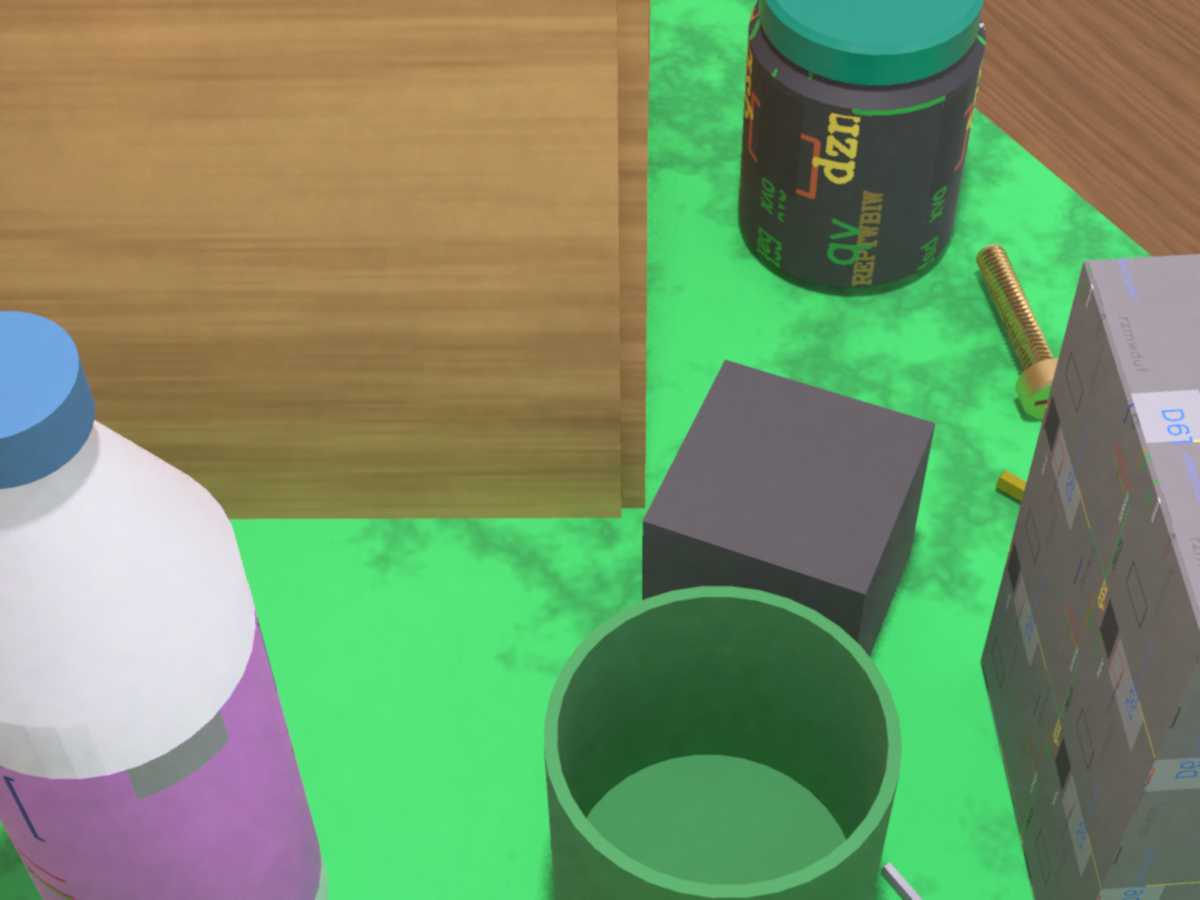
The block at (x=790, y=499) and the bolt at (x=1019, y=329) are 13.7 centimetres apart.
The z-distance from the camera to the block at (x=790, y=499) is 49.3 centimetres.
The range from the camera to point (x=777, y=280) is 62.4 centimetres.
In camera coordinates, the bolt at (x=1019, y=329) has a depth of 59.2 centimetres.
